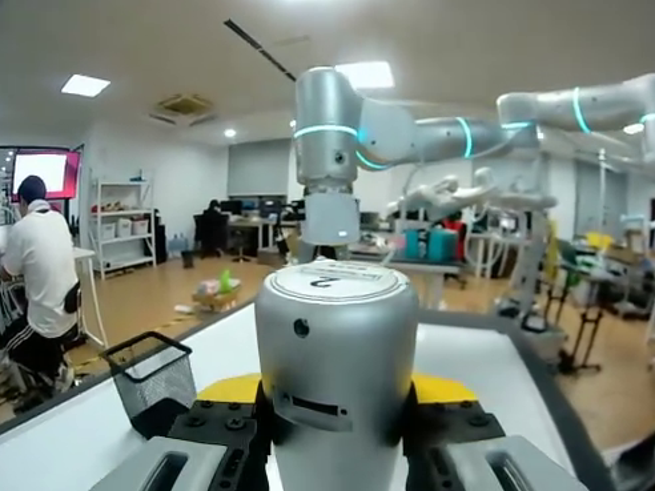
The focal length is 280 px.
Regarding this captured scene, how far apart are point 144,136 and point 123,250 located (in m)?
2.057

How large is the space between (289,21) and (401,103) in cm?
210.3

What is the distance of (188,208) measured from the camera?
5260 mm

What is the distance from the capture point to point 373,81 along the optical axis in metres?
2.944

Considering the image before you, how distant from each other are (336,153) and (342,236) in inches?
4.74

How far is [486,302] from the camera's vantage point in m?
2.899

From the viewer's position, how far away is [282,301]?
72 mm

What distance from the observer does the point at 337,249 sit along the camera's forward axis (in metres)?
0.464

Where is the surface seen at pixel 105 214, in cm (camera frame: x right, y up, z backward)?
(-345.5, 50.6, -337.4)

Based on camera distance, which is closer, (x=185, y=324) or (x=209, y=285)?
(x=185, y=324)

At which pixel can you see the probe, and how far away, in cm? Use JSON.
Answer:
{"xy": [336, 379], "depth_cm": 6.8}

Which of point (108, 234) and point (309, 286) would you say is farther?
point (108, 234)

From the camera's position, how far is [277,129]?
4.989 m

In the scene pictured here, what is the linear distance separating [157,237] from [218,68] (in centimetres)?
326.6

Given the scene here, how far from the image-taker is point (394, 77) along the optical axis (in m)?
2.858

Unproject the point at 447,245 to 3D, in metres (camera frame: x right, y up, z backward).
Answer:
(0.664, 0.003, -1.461)

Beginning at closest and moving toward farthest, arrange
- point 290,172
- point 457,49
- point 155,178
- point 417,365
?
1. point 417,365
2. point 457,49
3. point 155,178
4. point 290,172

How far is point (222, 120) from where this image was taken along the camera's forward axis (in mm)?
4314
